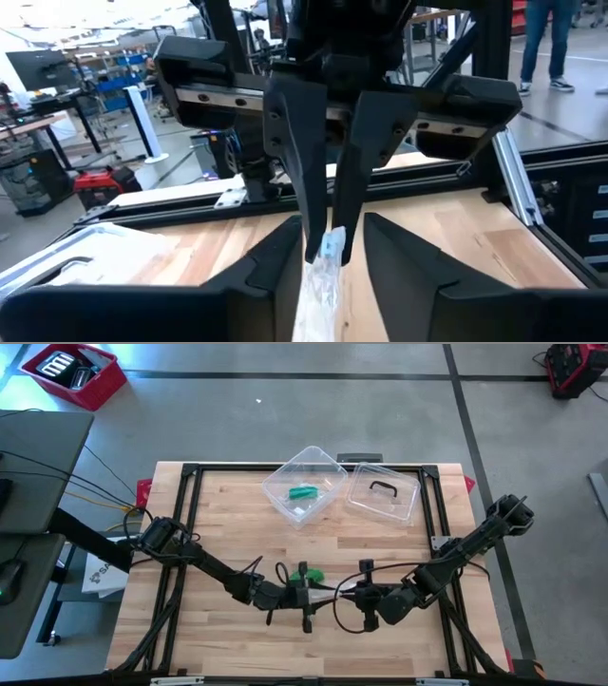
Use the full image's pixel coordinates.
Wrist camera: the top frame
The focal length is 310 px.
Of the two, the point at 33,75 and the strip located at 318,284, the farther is the point at 33,75.
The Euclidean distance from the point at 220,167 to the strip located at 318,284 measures 230.8 centimetres.
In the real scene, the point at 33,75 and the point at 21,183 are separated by 120.6 centimetres, point to point.
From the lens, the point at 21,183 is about 283.7 centimetres away.
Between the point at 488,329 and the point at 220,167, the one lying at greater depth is the point at 220,167.
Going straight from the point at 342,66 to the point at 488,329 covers 13.1 centimetres.
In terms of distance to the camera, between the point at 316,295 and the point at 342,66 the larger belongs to the point at 342,66.
